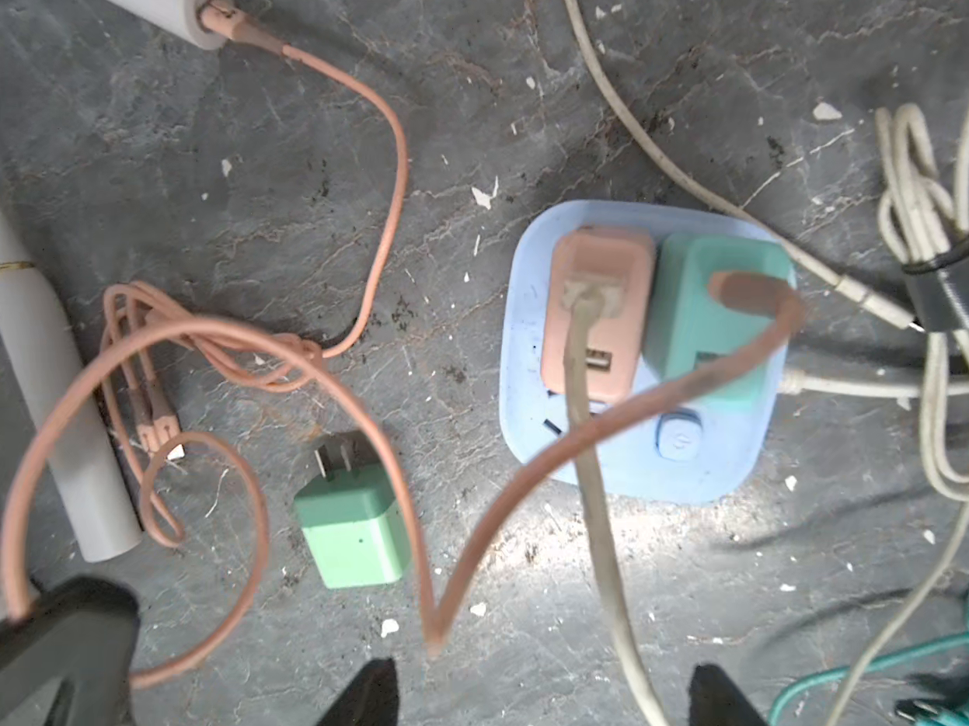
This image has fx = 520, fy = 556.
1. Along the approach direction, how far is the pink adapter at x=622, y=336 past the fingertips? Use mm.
For the fingertips to be even with the pink adapter at x=622, y=336, the arm must advance 64 millimetres.
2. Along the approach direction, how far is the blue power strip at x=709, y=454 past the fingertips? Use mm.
For the fingertips to be even with the blue power strip at x=709, y=454, the arm must advance 94 millimetres.
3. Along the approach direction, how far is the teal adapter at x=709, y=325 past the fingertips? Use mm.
For the fingertips to be even with the teal adapter at x=709, y=325, the arm must advance 63 millimetres.
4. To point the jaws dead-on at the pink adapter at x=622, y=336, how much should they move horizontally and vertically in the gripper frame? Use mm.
Aligning the claw with the pink adapter at x=622, y=336 in the gripper's frame takes 18 millimetres to the right and 39 millimetres up.
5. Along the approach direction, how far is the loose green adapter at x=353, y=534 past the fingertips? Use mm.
For the fingertips to be even with the loose green adapter at x=353, y=534, the arm must advance 112 millimetres.
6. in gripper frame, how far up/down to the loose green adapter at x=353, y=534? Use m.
The up/down move of the end effector in its own frame that lines it up with the loose green adapter at x=353, y=534 is 0.065 metres down.
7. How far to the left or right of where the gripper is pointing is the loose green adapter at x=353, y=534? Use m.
The left/right gap between the gripper fingers and the loose green adapter at x=353, y=534 measures 0.086 metres to the left.
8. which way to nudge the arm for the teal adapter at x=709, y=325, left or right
The lateral correction needed for the teal adapter at x=709, y=325 is to the right.
